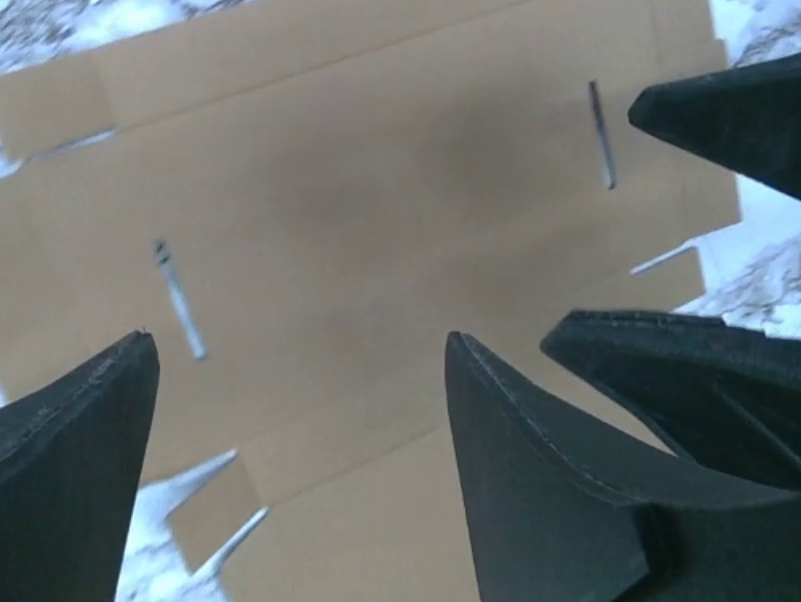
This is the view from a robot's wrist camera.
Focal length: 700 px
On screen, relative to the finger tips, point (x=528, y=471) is lower.
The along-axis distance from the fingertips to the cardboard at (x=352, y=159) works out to 12.6 cm.
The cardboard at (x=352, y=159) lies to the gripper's right.
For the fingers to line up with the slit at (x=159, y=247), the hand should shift 5.7 cm left.
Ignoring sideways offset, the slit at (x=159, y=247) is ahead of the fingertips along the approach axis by 8.8 cm.
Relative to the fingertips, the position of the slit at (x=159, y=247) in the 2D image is higher.
